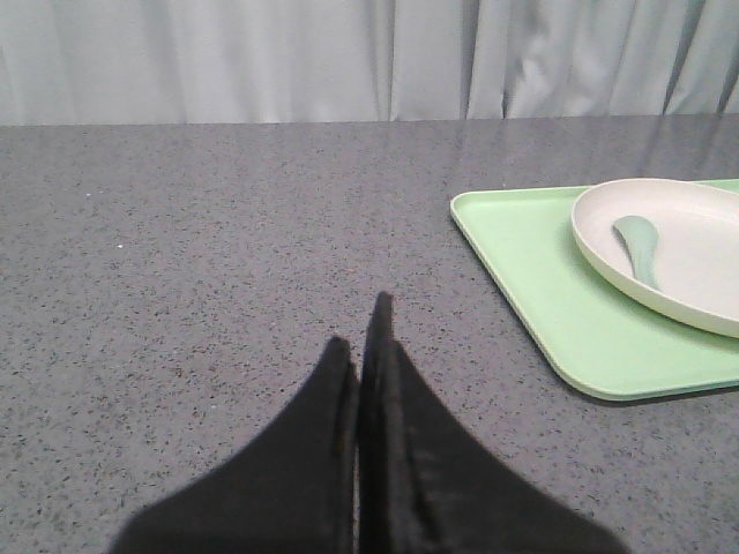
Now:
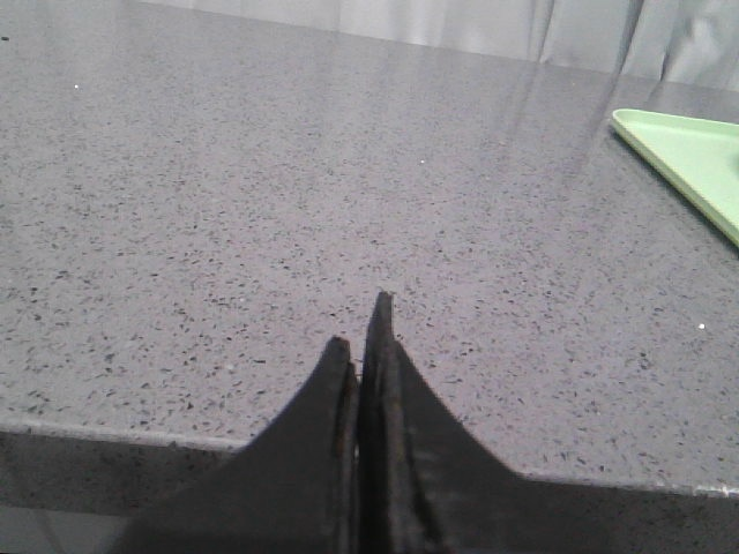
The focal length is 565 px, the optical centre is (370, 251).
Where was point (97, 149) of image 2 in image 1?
out of view
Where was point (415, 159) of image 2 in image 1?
[263, 323]
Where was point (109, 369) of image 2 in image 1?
out of view
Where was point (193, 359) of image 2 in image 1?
out of view
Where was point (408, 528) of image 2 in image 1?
on the gripper
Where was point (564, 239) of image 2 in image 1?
hidden
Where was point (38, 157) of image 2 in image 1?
out of view
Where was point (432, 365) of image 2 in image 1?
out of view
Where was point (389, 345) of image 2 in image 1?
on the gripper
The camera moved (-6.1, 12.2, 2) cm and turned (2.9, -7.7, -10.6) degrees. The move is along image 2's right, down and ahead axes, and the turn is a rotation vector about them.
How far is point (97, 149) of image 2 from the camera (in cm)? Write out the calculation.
In image 1: out of view, so can't triangulate
Depth by eye ~ 32.6 cm
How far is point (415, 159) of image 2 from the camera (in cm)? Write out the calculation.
In image 1: (263, 323)
Lens distortion: small
Corrected for the turn = (263, 323) rotated by (-2.9, 7.7, 10.6) degrees = (325, 337)
Parallax in y = 337 - 159 = 178 px
Pixels from centre = 337 - 251 = 86 px
Depth = (focal length * move down - pixels from centre * move ahead) / parallax = (565 * 12.2 - 86 * 2) / 178 = (6893 - 172) / 178 = 6721 / 178 = 37.8 cm
